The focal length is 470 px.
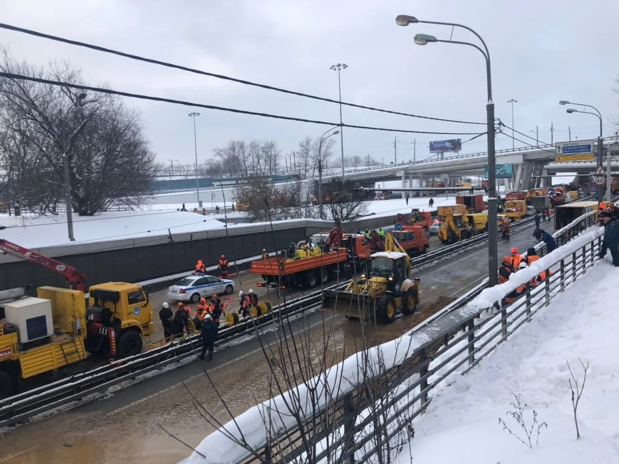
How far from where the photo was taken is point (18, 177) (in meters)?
29.7

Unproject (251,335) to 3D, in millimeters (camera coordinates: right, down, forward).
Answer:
(-1821, 3239, 14625)

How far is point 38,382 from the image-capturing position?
1177 centimetres

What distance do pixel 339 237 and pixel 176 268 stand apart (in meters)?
10.0

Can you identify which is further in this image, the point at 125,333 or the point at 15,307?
the point at 125,333

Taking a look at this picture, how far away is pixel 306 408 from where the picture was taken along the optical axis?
3350 mm

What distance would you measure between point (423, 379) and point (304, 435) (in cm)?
246

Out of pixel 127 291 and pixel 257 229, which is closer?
pixel 127 291

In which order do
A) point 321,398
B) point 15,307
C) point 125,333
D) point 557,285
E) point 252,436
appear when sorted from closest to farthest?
point 252,436 < point 321,398 < point 557,285 < point 15,307 < point 125,333

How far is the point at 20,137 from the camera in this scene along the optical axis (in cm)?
3290

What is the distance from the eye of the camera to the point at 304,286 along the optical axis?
21.4 metres

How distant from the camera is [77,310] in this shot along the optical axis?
482 inches

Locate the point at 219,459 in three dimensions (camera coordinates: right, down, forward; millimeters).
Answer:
(-569, 1439, 2941)

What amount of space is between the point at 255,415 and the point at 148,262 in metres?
23.7

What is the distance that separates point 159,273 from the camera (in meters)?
26.0

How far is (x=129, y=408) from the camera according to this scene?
10.3 meters

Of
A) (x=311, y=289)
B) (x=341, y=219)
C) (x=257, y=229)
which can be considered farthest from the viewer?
(x=341, y=219)

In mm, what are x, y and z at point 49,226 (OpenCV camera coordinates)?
(-16900, -362, 30246)

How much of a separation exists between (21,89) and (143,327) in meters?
27.2

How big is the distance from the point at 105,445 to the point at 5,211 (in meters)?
34.5

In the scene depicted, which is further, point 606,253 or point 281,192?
point 281,192

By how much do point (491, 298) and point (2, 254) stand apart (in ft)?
68.5

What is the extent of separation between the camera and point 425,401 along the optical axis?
5.27 m
